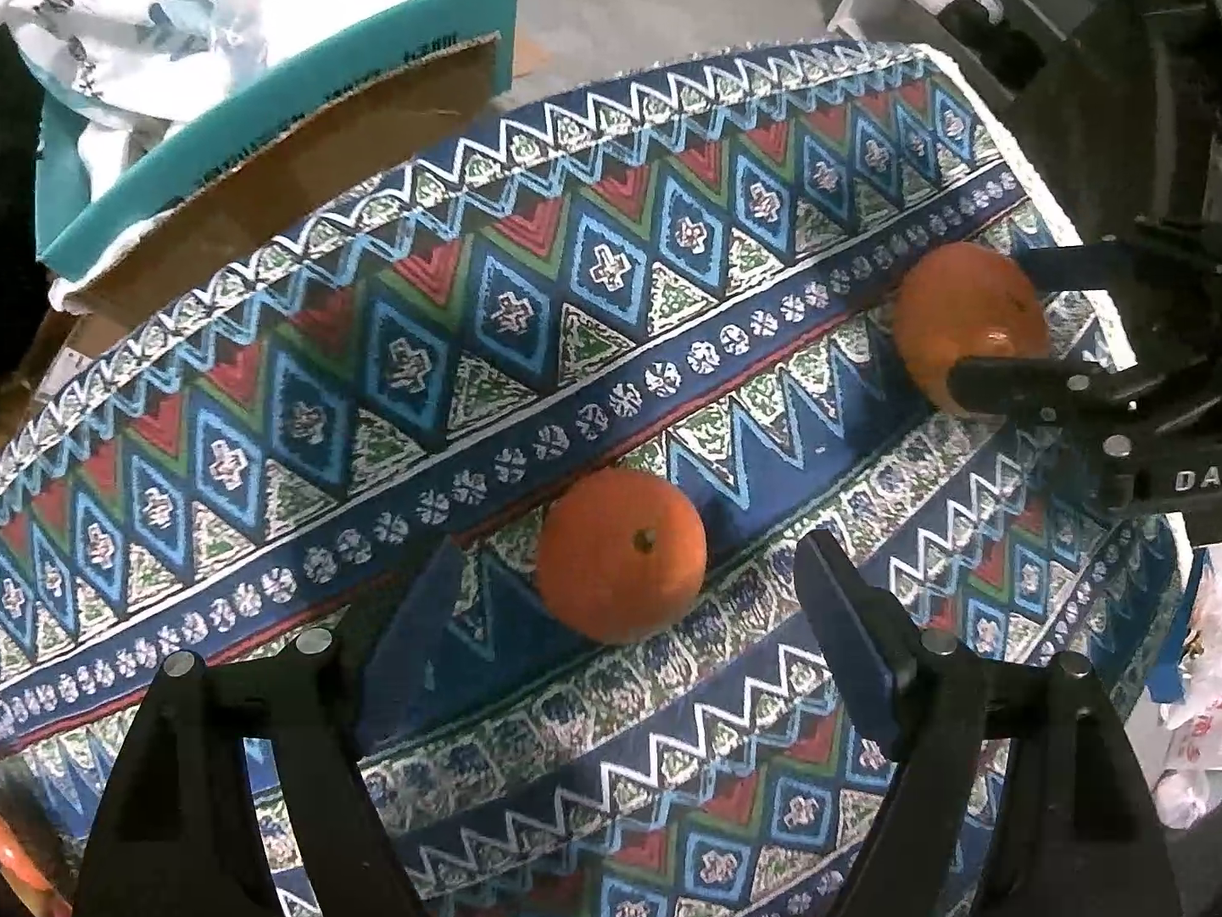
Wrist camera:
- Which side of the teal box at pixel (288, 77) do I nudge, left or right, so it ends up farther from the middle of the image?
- Right
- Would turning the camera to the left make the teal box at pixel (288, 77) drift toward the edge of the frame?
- No
